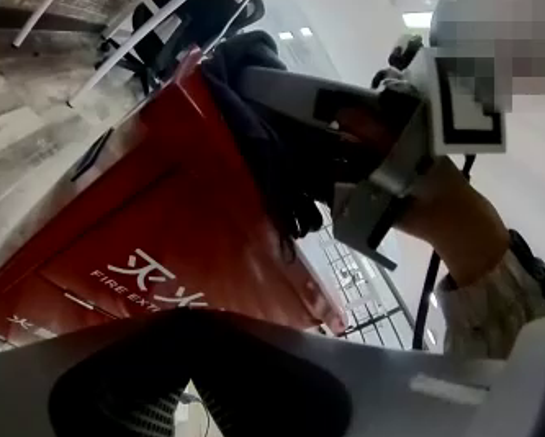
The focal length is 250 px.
For this image, is the box at <157, 243> less than 20 in away from the camera? Format: JSON
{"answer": true}
Of the two, point <58, 18> and point <108, 305>, which is closest to the camera? Format: JSON
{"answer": "point <108, 305>"}
Is it more than 50 in from the camera to point <154, 9>? Format: JSON
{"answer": false}
